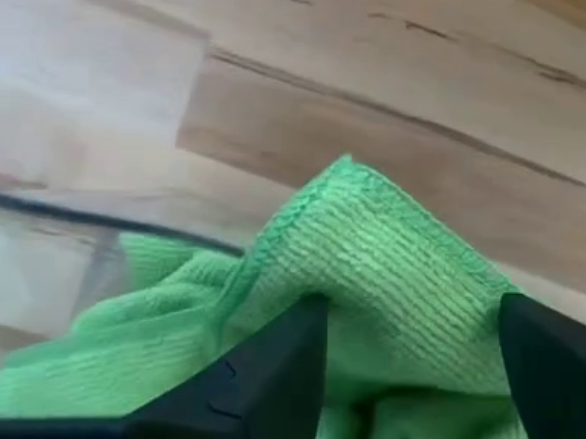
Which would the camera see as farther away: pixel [69, 369] or pixel [273, 256]?
Farther: pixel [69, 369]
Give me the difference in range between pixel [572, 87] and pixel [178, 360], the first being farther.
Pixel [572, 87] sits 41mm further back.
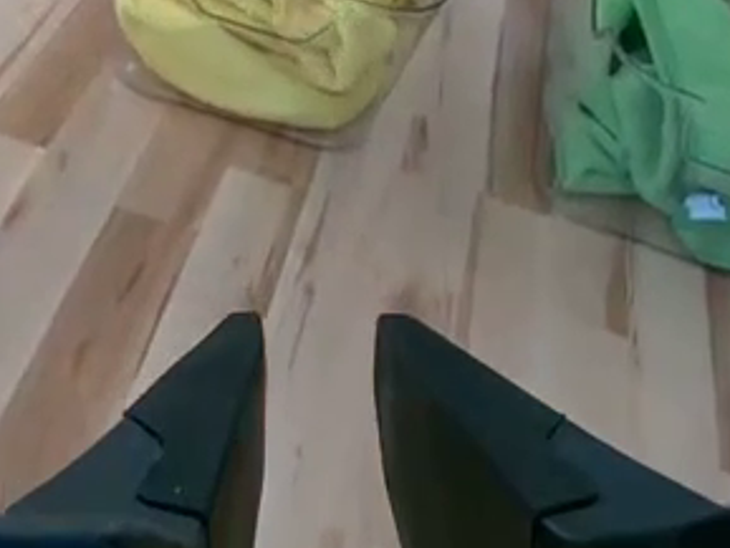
Which would the camera see as farther away: pixel [380, 147] or pixel [11, 243]?
Farther: pixel [380, 147]
Give me the difference in range between pixel [660, 352] and pixel [445, 470], the first being farther.
Pixel [660, 352] sits 359mm further back.
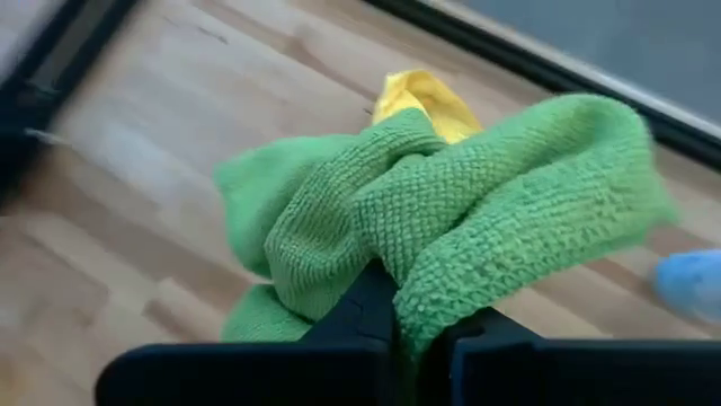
Give me the difference in range between pixel [194, 79] and pixel [379, 314], the first being farther.
Pixel [194, 79] sits 335mm further back.
